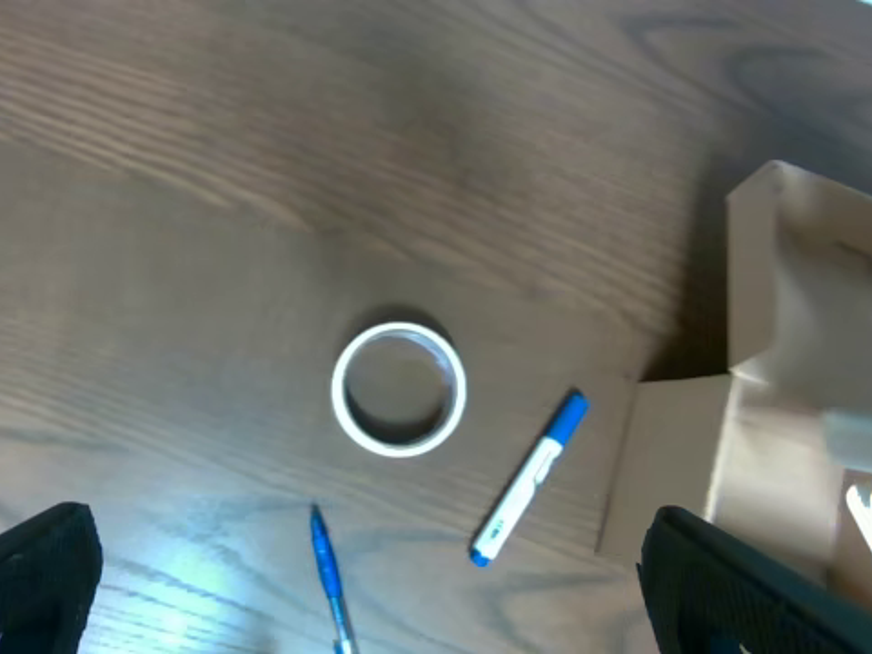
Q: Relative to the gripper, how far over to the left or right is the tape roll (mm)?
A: right by 32 millimetres
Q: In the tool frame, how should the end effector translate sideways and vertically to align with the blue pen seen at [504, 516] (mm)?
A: right by 96 millimetres / down by 227 millimetres
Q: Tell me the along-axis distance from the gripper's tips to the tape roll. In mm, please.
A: 303 millimetres
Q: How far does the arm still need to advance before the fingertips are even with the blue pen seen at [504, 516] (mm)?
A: 241 millimetres
